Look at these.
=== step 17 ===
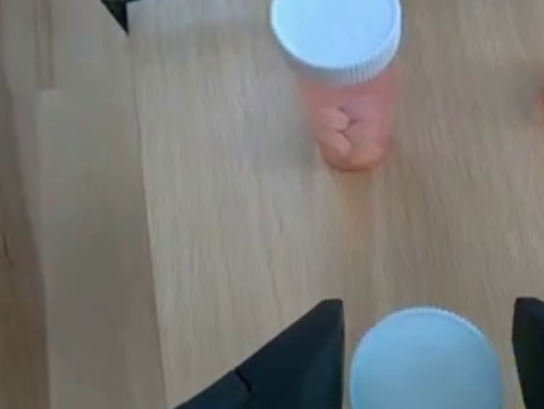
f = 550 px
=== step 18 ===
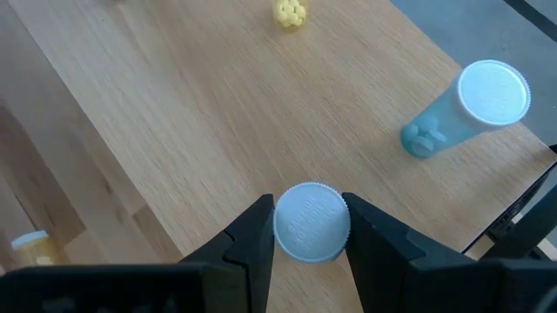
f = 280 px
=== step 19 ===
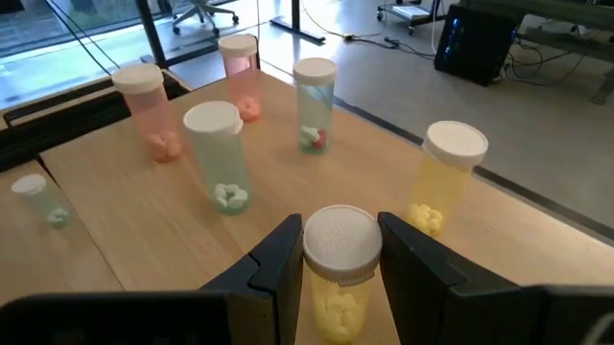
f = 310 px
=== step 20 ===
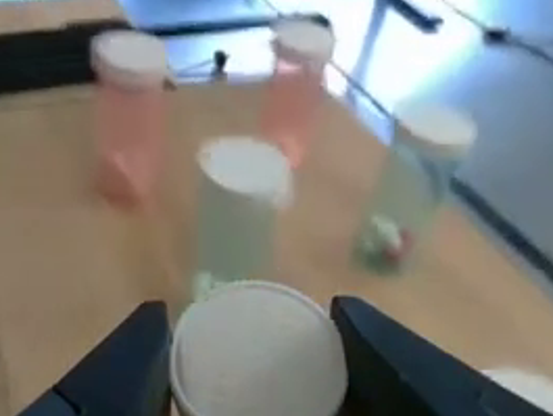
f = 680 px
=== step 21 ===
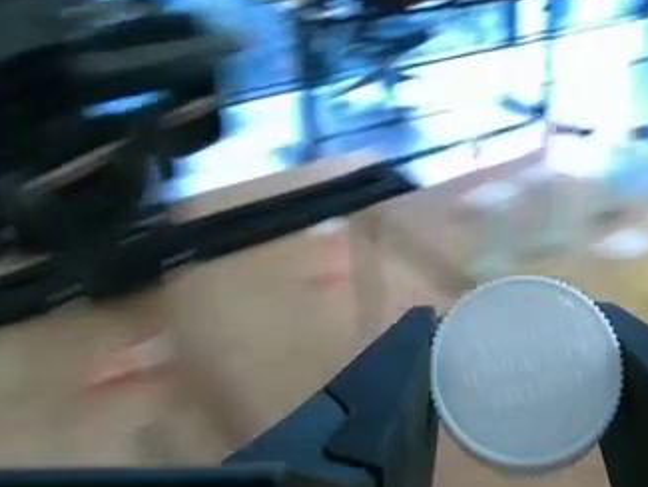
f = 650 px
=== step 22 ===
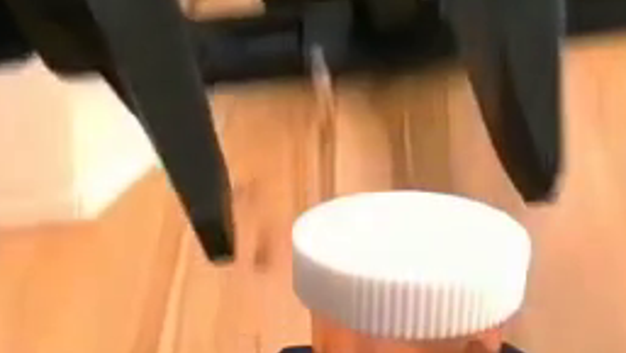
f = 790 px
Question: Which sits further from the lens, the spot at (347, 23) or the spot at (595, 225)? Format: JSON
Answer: {"value": "spot at (347, 23)"}

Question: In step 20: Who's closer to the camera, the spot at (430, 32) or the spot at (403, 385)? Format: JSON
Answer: {"value": "spot at (403, 385)"}

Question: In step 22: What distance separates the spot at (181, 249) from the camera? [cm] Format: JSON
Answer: {"value_cm": 44.3}

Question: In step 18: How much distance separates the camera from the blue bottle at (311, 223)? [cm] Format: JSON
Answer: {"value_cm": 9.3}

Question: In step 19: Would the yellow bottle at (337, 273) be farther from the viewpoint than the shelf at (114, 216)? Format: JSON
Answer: {"value": false}

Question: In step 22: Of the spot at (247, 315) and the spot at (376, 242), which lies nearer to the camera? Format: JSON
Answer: {"value": "spot at (376, 242)"}

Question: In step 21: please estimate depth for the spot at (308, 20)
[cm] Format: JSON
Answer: {"value_cm": 244.0}

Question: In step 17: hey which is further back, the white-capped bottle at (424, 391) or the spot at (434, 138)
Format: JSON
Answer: {"value": "spot at (434, 138)"}

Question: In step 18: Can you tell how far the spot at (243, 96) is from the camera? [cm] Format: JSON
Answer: {"value_cm": 17.6}

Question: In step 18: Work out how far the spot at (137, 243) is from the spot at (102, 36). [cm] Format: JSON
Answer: {"value_cm": 20.8}

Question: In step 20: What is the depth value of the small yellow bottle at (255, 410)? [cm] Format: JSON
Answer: {"value_cm": 8.8}

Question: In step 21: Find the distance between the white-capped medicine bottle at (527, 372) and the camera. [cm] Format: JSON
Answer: {"value_cm": 8.2}

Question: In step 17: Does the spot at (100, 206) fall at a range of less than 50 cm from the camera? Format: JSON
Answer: {"value": true}

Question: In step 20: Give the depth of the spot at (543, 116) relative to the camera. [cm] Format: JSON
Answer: {"value_cm": 258.2}

